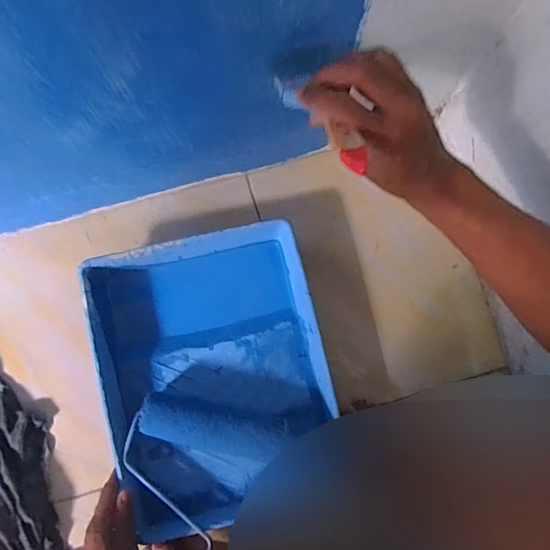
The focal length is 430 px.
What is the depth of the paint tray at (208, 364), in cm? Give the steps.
Edges: (163, 243), (226, 529)
Actual size: about 37.3 cm
Apparent size = sqrt((226 - 163)^2 + (529 - 243)^2) = 293 px
Depth = focal length * actual size / apparent size = 430 * 37.3 / 293 = 54.7 cm
